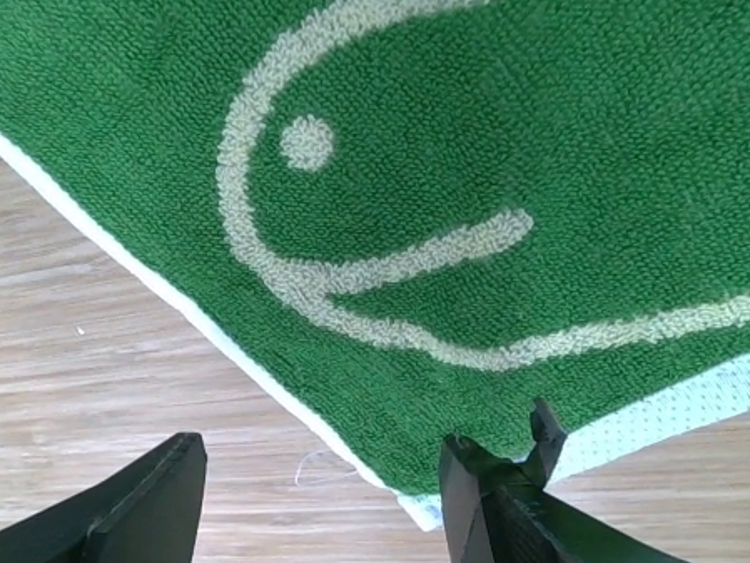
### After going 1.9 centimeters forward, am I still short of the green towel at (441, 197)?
Yes

